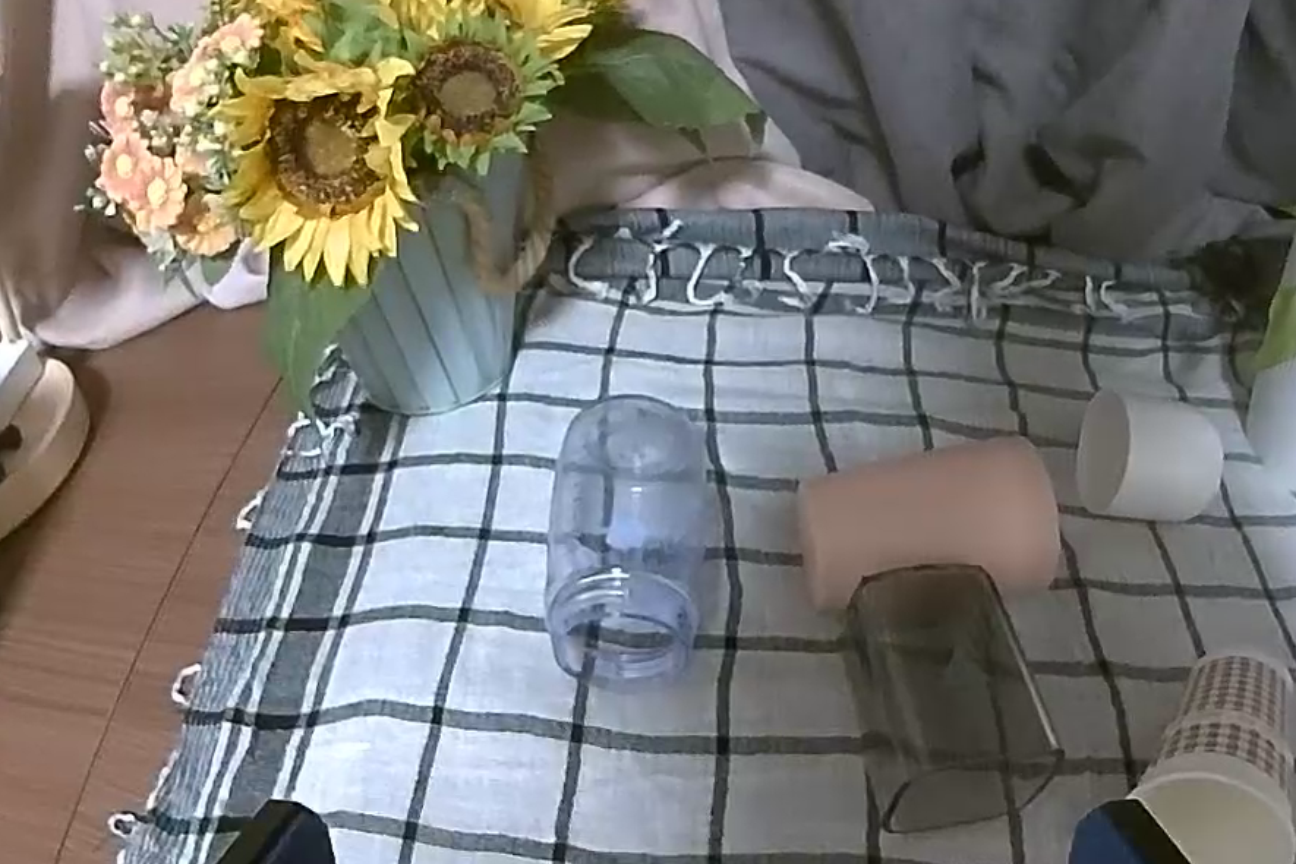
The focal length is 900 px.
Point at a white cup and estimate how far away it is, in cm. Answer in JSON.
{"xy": [1148, 456], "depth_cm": 41.5}
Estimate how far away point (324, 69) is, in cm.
28.9
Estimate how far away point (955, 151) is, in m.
0.519
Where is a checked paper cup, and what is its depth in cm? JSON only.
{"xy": [1226, 768], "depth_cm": 28.2}
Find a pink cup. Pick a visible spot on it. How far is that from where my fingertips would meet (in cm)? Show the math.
Where the fingertips would meet: pixel (699, 788), depth ≈ 13.1 cm
Pink cup: pixel (929, 519), depth ≈ 37.4 cm
Forward = object depth − fingertip depth = 37.4 − 13.1 = 24.3 cm
Right of the fingertips ≈ 9.7 cm
Down from the fingertips ≈ -4.9 cm
Distance = √(forward² + right² + down²) = √(24.3² + 9.7² + (-4.9)²) = 26.6 cm
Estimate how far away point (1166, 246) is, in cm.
55.4
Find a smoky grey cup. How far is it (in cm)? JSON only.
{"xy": [948, 694], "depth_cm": 32.0}
